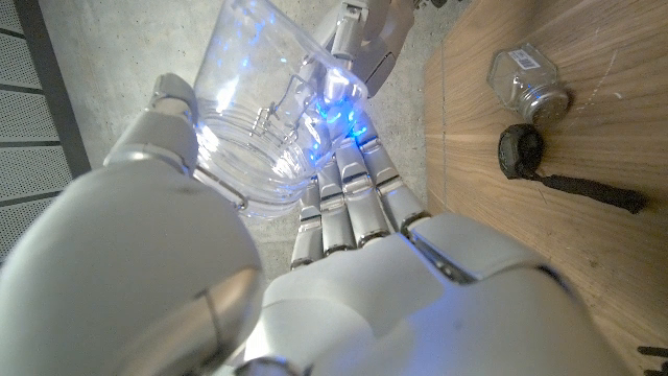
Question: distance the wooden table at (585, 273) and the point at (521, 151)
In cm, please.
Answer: 12.5 centimetres

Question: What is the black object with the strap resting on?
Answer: The wooden surface.

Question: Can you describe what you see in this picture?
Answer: A silvery robot hand holds a clear jar with a wire clasp above a concrete floor, beside a wooden surface with another clear container and a black object with a strap.

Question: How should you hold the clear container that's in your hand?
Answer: Gently but securely, without squeezing hard.

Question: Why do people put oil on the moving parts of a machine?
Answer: Oil reduces friction, so the parts move smoothly and wear out more slowly.

